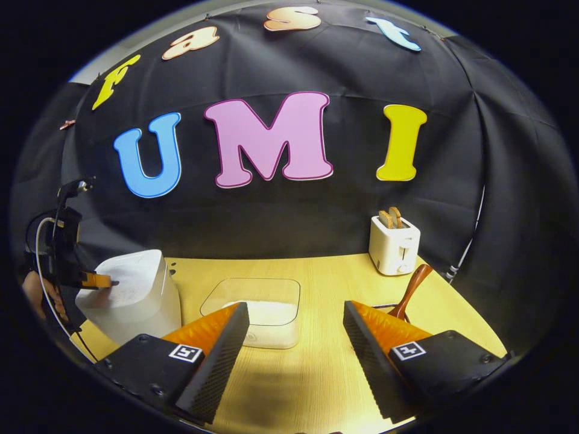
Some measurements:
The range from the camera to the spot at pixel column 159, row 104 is 42 cm.
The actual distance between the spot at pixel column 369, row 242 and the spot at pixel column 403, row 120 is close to 52 cm.
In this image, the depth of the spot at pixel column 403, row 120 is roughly 46 cm.
